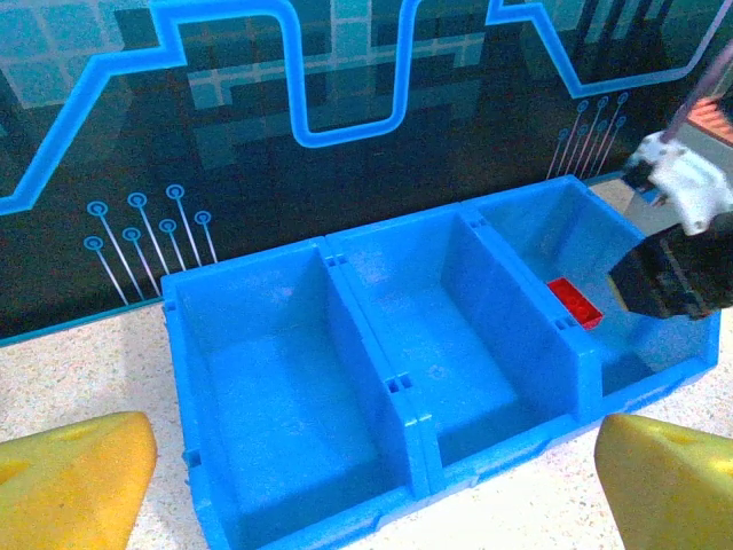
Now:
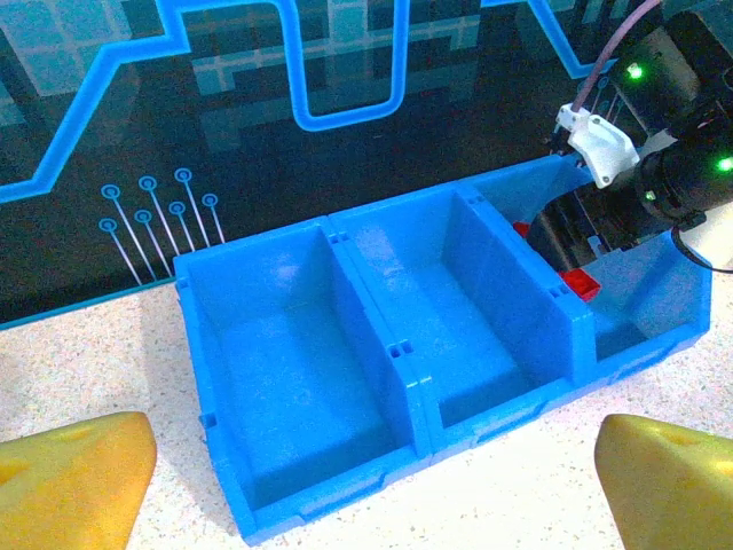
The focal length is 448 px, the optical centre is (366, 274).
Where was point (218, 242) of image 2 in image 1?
[210, 261]
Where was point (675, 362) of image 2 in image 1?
[681, 391]
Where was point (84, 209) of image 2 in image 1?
[68, 226]
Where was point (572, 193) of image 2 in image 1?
moved
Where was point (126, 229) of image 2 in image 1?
[113, 247]
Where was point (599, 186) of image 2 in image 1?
moved
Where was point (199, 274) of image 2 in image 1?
[188, 295]
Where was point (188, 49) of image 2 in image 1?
[184, 62]
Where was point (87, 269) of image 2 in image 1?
[70, 289]
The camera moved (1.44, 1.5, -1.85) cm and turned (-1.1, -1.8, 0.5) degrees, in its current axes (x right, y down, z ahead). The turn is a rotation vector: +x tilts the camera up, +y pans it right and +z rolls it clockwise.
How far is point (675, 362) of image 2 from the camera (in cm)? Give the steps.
Match in image 1: (681, 391)
Lens distortion: small
With the camera's turn undone = (681, 391) rotated by (1.1, 1.8, -0.5) degrees = (702, 382)
Parallax in x = 702 - 675 = 27 px
Pixels from centre = 702 - 366 = 336 px
Depth = (focal length × move right - pixels from centre × move ahead) / parallax = (448 × 1.44 - 336 × (-1.85)) / 27 = (645.12 - (-621.6)) / 27 = 1266.72 / 27 = 46.9 cm
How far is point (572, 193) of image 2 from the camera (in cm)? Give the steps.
Match in image 1: it moved, so can't triangulate
Estimated depth ≈ 38.3 cm
